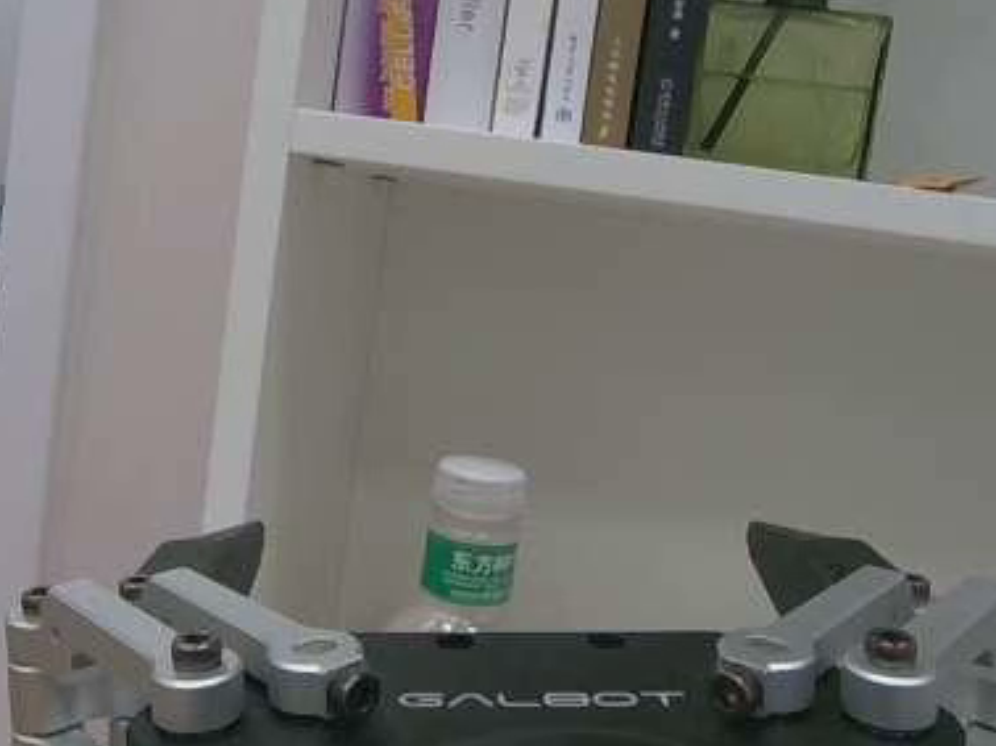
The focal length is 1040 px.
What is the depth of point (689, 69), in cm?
45.1
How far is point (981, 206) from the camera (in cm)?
38.9
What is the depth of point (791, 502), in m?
0.639
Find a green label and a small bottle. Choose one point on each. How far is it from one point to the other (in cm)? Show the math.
Green label: pixel (465, 573), depth ~ 44.0 cm
Small bottle: pixel (478, 488), depth ~ 44.1 cm
Difference across the image ~ 3.6 cm
Depth difference = 44.1 - 44.0 = 0.1 cm
Straight-line distance = sqrt(difference across the image**2 + depth difference**2) = sqrt(3.6**2 + 0.1**2) = 3.6 cm
